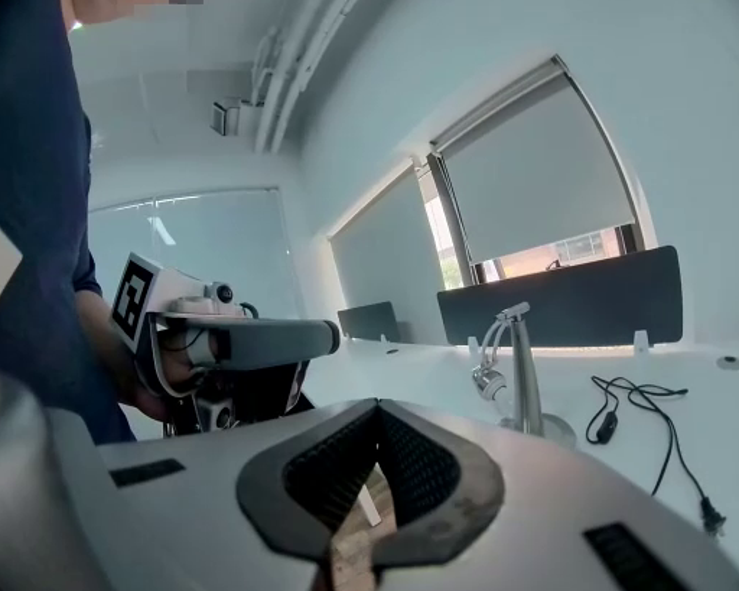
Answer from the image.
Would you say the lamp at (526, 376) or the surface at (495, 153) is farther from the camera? the surface at (495, 153)
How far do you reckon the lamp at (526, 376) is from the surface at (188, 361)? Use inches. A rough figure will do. 15 inches
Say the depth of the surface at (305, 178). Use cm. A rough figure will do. 205 centimeters
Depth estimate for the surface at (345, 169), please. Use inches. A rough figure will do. 56 inches
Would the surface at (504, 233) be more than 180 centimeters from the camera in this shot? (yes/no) no
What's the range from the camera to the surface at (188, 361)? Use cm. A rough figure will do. 13 centimeters
